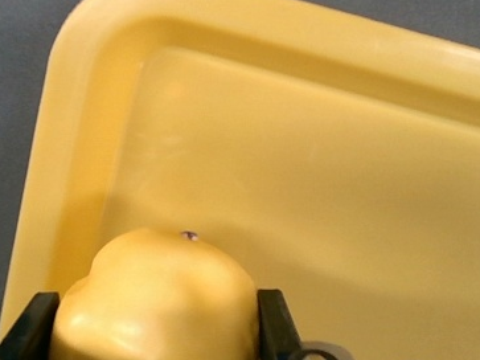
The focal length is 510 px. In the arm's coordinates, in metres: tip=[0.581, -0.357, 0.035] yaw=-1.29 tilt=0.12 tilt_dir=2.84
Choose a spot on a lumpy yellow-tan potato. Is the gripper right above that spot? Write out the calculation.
Lumpy yellow-tan potato: at (151, 343)
Going straight down, the gripper lands at: (159, 337)
Offset right in the picture: about 0.003 m
Offset up in the picture: about 0.021 m
Picture right, in the arm's axes = (cos(yaw), sin(yaw)) = (cos(-1.29), sin(-1.29)) = (0.277, -0.961)
Picture up, in the arm's axes = (-sin(yaw), cos(yaw)) = (0.961, 0.277)
Move = offset right * picture right + offset up * picture up = 0.003 * (0.277, -0.961) + 0.021 * (0.961, 0.277) = (0.021, 0.003) m
New position = tip + move = (0.581, -0.357) + (0.021, 0.003) = (0.602, -0.354) m
Length of the move = sqrt(0.021^2 + 0.003^2) = 0.021 m
Lined up (within 0.02 m)? 0.021 >= 0.02, so no
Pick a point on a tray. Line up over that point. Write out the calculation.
Tray: at (360, 204)
Going straight down, the gripper lands at: (159, 337)
Offset right in the picture: about 0.070 m
Offset up in the picture: about 0.034 m
Picture right, in the arm's axes = (cos(yaw), sin(yaw)) = (cos(-1.29), sin(-1.29)) = (0.277, -0.961)
Picture up, in the arm's axes = (-sin(yaw), cos(yaw)) = (0.961, 0.277)
Move = offset right * picture right + offset up * picture up = 0.070 * (0.277, -0.961) + 0.034 * (0.961, 0.277) = (0.052, -0.058) m
New position = tip + move = (0.581, -0.357) + (0.052, -0.058) = (0.633, -0.415) m
Length of the move = sqrt(0.052^2 + (-0.058)^2) = 0.078 m
Lined up already (within 0.02 m)? 0.078 >= 0.02, so no
